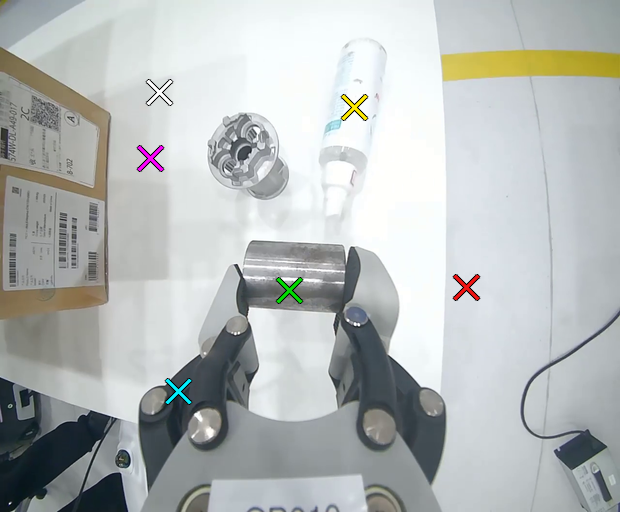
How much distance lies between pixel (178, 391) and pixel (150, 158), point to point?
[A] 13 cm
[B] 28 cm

B

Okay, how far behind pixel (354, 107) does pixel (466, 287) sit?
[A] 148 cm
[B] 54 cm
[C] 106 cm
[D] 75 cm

B

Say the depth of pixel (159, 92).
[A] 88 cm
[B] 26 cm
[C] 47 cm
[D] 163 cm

B

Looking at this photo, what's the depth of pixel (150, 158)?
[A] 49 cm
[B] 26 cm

B

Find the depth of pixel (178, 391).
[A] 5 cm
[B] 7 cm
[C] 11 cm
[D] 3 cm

B

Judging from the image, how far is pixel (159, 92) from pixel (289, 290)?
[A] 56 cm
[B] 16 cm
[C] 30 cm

C

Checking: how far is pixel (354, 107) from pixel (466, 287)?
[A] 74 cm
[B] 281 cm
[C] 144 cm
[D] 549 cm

A

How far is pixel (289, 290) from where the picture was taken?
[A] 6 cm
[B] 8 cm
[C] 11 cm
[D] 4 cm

C

